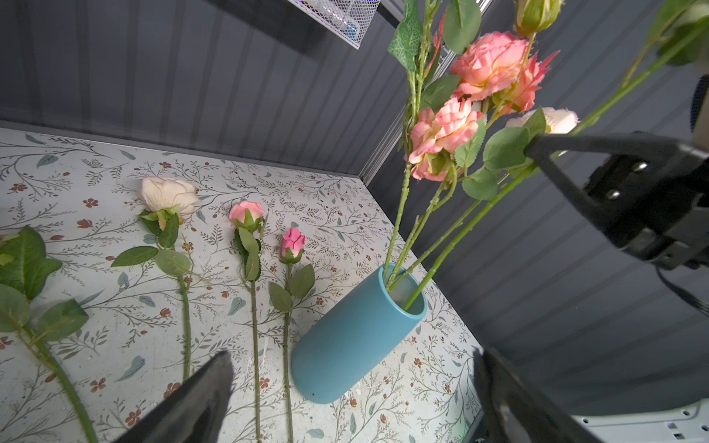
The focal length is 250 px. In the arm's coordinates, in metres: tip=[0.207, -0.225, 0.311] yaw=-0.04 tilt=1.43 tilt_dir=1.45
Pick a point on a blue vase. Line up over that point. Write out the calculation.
Blue vase: at (365, 325)
Spot straight below the gripper: below the image
Error right in the image: about 0.091 m
Error up in the image: about 0.115 m
Image right, in the arm's axes = (cos(yaw), sin(yaw)) = (cos(-0.04), sin(-0.04)) = (0.999, -0.040)
Image up, in the arm's axes = (-sin(yaw), cos(yaw)) = (0.040, 0.999)
Move = error right * image right + error up * image up = 0.091 * (0.999, -0.040) + 0.115 * (0.040, 0.999) = (0.096, 0.111) m
Goal = tip + move = (0.207, -0.225) + (0.096, 0.111) = (0.303, -0.114) m
Distance to move = sqrt(0.096^2 + 0.111^2) = 0.147 m
Lined up before moving (within 0.02 m)? 0.147 >= 0.02, so no
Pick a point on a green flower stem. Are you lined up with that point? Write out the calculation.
Green flower stem: at (75, 395)
Spot straight below the gripper: below the image
Error right in the image: about -0.146 m
Error up in the image: about 0.060 m
Image right, in the arm's axes = (cos(yaw), sin(yaw)) = (cos(-0.04), sin(-0.04)) = (0.999, -0.040)
Image up, in the arm's axes = (-sin(yaw), cos(yaw)) = (0.040, 0.999)
Move = error right * image right + error up * image up = -0.146 * (0.999, -0.040) + 0.060 * (0.040, 0.999) = (-0.143, 0.066) m
Goal = tip + move = (0.207, -0.225) + (-0.143, 0.066) = (0.064, -0.159) m
Distance to move = sqrt((-0.143)^2 + 0.066^2) = 0.157 m
Lined up (within 0.02 m)? 0.157 >= 0.02, so no
